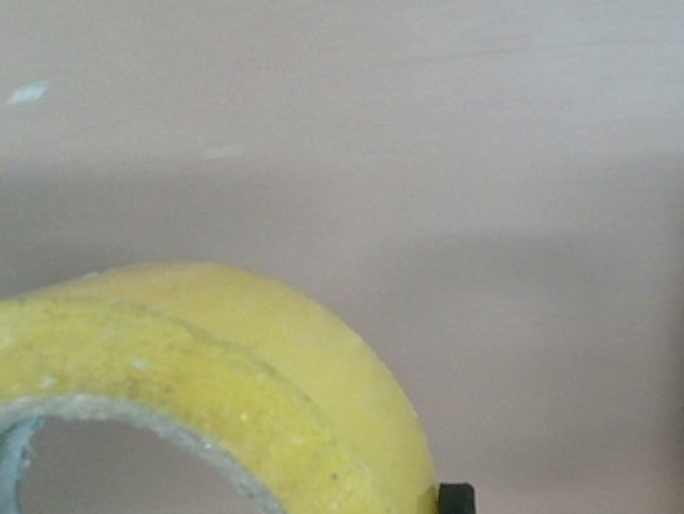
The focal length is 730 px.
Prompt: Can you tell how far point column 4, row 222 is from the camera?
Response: Depth: 29 cm.

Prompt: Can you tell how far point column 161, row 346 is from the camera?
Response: Depth: 11 cm.

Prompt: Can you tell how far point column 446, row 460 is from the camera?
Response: Depth: 31 cm.

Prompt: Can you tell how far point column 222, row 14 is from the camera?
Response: Depth: 27 cm.

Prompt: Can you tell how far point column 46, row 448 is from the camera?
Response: Depth: 30 cm.

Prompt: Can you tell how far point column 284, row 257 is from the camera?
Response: Depth: 29 cm.

